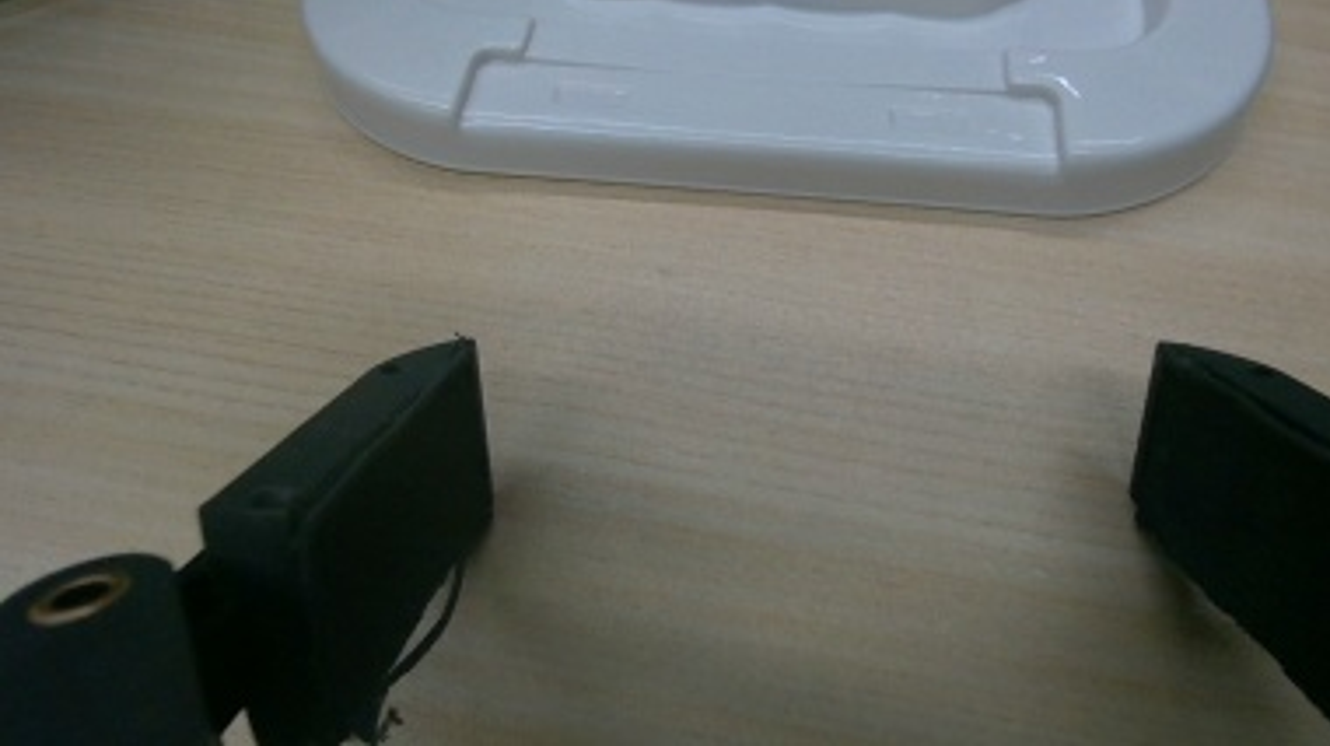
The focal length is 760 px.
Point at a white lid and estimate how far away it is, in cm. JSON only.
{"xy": [789, 64], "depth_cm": 13.2}
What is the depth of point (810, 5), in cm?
13.7
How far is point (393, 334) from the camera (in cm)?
11.7
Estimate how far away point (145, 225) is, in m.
0.13
